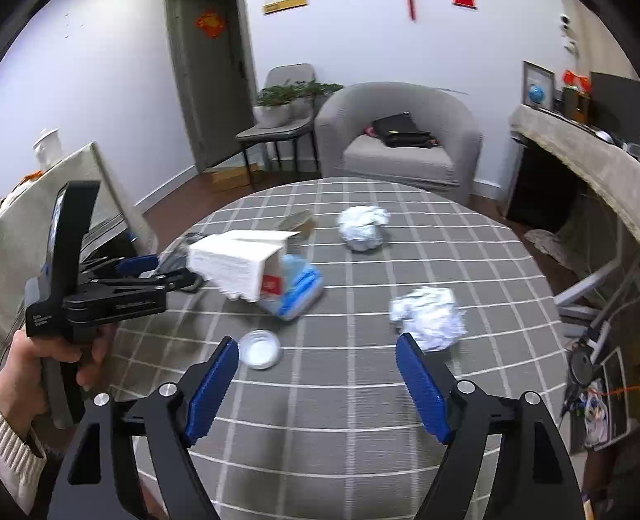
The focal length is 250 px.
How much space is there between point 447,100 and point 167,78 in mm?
2211

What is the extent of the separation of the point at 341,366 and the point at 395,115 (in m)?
1.430

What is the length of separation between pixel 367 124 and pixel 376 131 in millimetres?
109

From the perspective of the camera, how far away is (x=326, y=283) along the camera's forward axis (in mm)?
240

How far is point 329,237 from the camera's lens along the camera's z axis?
0.966ft

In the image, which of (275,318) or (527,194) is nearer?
(275,318)

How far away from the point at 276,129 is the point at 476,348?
143.5 centimetres

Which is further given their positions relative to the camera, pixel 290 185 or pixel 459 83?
pixel 459 83

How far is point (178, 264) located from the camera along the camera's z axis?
0.244 meters

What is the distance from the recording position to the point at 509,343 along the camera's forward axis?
164 mm

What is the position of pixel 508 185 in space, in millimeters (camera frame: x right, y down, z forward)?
(1109, -453, 1140)

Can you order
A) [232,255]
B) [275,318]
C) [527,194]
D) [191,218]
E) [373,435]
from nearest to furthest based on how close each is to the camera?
[373,435] → [232,255] → [275,318] → [527,194] → [191,218]

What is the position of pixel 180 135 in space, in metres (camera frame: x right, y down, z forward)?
(-1.295, -1.178, 1.888)

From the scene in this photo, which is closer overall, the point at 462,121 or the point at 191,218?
the point at 462,121

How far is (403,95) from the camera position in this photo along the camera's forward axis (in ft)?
3.830

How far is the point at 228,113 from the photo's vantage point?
2281 millimetres

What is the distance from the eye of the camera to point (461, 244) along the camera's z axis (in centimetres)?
26.7

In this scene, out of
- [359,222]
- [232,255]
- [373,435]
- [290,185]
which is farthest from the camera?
[290,185]

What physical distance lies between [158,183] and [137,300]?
88.05 inches

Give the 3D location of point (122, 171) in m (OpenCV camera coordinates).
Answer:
(-1.553, -0.719, 1.453)

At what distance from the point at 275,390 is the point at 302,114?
5.226ft

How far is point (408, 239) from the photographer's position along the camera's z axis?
0.280 meters

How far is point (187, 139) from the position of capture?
1.982 m
